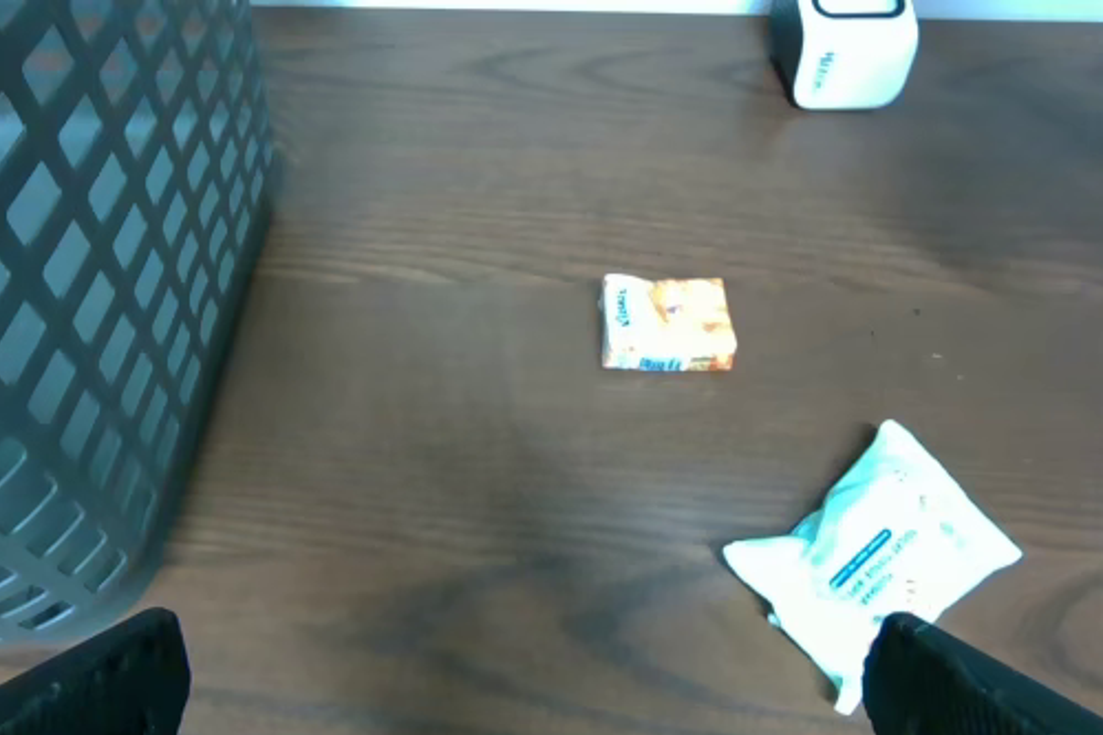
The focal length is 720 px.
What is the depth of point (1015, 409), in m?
0.405
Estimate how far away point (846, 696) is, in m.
0.312
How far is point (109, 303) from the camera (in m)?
0.261
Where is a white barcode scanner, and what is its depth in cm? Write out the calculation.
Pixel: (841, 40)
Endpoints: (773, 55), (914, 55)
Apparent span = 914 - 773 = 141 px
Actual span ~ 10.7 cm
Depth = focal length * actual span / apparent span = 720 * 10.7 / 141 = 54.6 cm
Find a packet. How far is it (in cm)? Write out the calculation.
Pixel: (896, 548)
Endpoints: (784, 633), (952, 479)
Apparent span = sqrt((952 - 784)**2 + (633 - 479)**2) = 228 px
Actual span ~ 11.1 cm
Depth = focal length * actual span / apparent span = 720 * 11.1 / 228 = 35.1 cm
